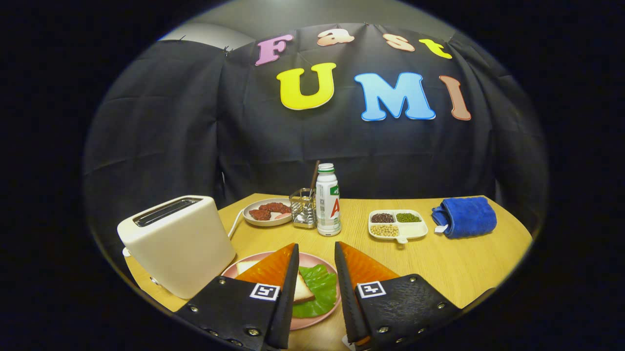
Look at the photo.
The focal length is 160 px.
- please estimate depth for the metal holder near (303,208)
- Roughly 0.47 m.
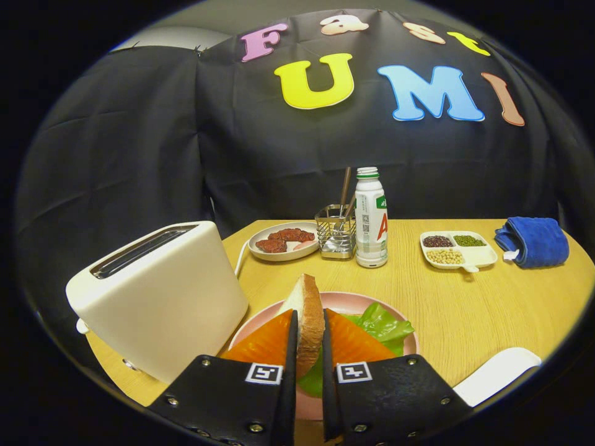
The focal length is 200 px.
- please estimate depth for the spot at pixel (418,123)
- Roughly 0.52 m.
